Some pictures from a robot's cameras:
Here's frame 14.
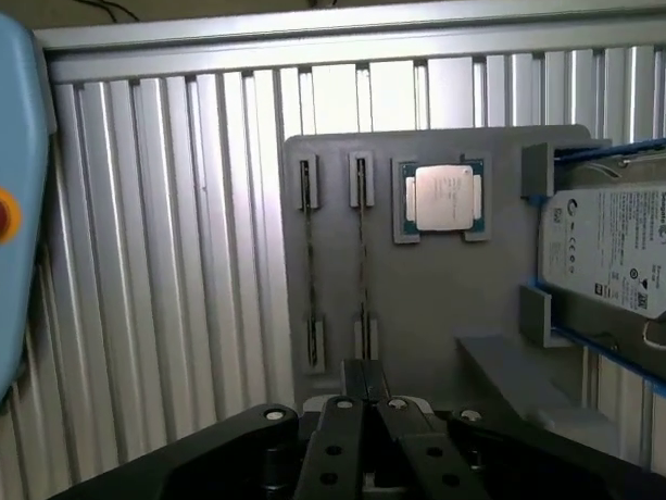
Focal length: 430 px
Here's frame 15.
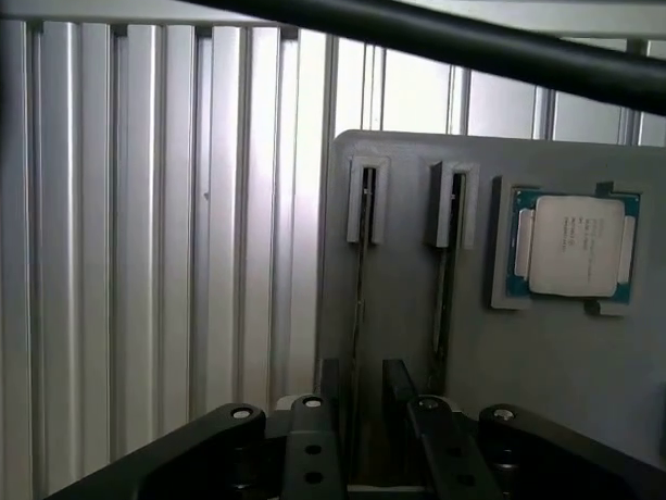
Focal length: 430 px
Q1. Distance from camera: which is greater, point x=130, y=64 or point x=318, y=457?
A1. point x=130, y=64

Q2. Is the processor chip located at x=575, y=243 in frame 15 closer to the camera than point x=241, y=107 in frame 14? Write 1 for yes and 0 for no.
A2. 1

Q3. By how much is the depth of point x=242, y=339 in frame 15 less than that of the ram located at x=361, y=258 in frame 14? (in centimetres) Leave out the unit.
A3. 8.9

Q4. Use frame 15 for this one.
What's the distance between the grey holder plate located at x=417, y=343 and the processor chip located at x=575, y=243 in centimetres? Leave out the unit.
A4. 8.0

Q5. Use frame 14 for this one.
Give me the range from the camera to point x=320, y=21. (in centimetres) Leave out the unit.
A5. 28.9

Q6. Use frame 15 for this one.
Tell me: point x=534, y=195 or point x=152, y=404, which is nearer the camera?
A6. point x=534, y=195

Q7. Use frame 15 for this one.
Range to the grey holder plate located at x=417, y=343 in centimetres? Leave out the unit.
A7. 19.8

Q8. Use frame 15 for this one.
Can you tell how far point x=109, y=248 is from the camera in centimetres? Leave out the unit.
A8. 20.6

